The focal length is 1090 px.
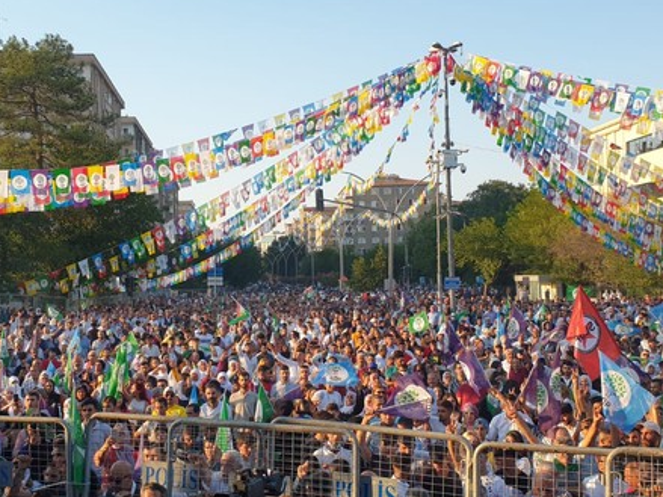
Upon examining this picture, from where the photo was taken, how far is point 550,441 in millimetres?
10614

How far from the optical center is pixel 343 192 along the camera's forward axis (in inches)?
1223

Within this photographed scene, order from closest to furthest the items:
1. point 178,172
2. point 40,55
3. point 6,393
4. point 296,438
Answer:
point 296,438
point 6,393
point 178,172
point 40,55

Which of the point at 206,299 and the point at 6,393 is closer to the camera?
the point at 6,393

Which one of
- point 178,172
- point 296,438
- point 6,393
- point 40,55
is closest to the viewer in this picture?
point 296,438

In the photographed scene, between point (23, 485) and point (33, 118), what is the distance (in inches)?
1750

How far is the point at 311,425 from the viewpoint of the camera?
24.3 ft

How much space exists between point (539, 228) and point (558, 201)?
37.6 m

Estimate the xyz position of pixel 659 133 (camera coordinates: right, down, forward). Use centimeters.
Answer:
(704, -247, 2402)

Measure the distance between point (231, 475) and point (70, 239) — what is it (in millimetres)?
43042

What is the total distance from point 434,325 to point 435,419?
56.6 feet

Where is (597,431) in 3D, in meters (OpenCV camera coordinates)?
(2.38, 1.64, 9.92)

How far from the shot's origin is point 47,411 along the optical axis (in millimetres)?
13331

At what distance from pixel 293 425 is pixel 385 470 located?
0.74m

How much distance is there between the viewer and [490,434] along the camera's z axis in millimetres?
11587

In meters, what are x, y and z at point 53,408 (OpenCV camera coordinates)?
(-3.48, 2.00, 13.41)

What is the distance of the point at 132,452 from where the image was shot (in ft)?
27.2

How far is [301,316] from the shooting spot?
125 feet

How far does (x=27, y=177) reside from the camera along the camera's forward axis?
23.0 metres

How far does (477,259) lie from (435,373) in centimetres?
6409

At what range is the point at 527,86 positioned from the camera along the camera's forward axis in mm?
21580

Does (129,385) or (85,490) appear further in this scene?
(129,385)

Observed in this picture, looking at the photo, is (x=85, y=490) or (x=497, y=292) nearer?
(x=85, y=490)
